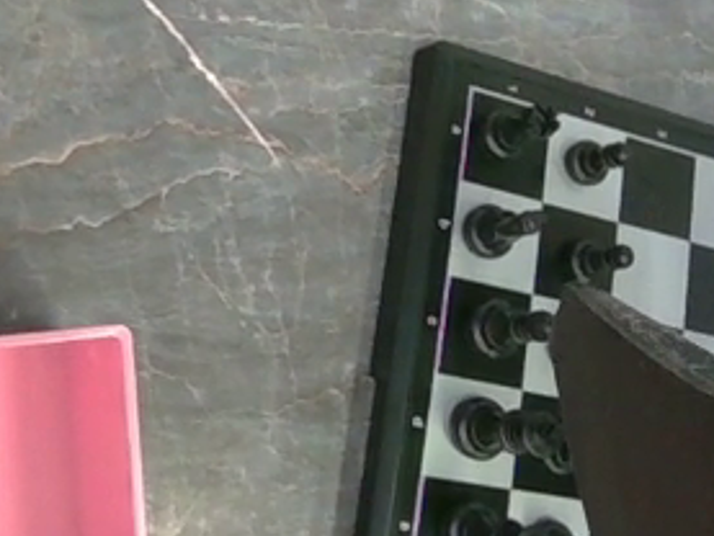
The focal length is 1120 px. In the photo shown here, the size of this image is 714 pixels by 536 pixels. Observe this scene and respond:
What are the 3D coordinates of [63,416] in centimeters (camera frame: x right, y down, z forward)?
(-8.3, 4.2, 31.1)

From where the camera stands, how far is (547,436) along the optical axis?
335 millimetres

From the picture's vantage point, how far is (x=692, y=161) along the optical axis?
41.2cm

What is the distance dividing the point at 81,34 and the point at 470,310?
15.1cm

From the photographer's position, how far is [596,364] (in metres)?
0.14

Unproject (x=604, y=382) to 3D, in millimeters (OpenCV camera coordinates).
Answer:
(28, 13, 135)

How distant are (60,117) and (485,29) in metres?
0.16

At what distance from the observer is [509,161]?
37.7cm

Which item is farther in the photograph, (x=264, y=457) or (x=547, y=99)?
(x=547, y=99)

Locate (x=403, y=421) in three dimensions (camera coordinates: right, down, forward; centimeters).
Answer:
(1.3, 4.7, 35.2)

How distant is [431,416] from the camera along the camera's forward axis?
0.36m

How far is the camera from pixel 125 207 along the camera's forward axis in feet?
1.09

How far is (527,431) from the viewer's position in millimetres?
333

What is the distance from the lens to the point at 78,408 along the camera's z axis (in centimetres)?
30.0

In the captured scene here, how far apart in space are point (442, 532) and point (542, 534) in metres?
0.03

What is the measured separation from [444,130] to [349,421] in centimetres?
10.0

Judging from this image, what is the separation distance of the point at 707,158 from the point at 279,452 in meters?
0.19

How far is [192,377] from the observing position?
0.34m

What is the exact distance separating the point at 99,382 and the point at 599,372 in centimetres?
17.0
